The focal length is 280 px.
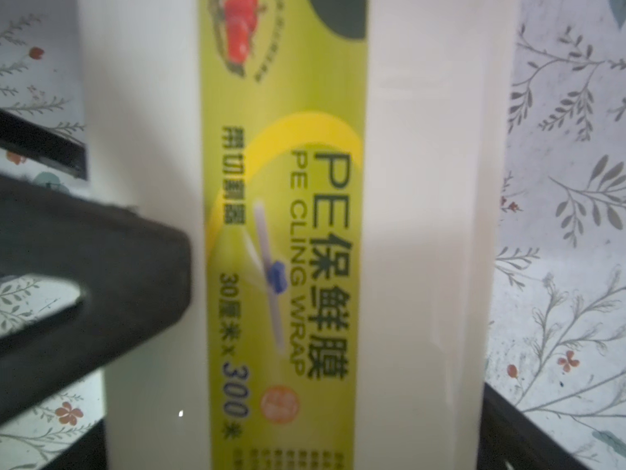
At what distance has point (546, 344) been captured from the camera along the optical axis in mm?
161

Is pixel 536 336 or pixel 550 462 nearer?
pixel 550 462

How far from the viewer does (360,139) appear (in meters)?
0.051

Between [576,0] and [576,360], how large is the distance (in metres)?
0.180

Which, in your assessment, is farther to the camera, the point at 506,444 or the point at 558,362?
the point at 558,362

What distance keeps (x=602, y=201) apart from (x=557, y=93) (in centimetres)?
6.0

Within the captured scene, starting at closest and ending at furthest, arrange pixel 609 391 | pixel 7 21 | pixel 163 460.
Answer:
pixel 163 460
pixel 7 21
pixel 609 391

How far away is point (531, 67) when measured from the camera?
0.140 meters

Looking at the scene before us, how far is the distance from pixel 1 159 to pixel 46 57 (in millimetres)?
54

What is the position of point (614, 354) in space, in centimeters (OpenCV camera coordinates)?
(17.5, 6.4, 16.2)

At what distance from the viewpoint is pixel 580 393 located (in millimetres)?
165

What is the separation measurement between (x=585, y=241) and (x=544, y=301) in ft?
0.123

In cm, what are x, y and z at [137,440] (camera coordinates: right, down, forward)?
(-3.6, 3.9, 5.9)

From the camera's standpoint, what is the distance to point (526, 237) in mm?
152

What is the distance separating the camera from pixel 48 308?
0.155 meters

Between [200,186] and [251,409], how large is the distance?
42 mm

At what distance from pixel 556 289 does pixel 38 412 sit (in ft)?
0.985

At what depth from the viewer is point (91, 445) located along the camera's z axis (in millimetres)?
64

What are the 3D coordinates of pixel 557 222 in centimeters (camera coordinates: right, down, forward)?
(13.3, -0.7, 15.1)

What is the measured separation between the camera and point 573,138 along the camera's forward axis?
14.5cm

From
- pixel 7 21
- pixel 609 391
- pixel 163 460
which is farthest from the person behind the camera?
pixel 609 391

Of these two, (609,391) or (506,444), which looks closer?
(506,444)

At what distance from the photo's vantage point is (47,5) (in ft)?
0.439
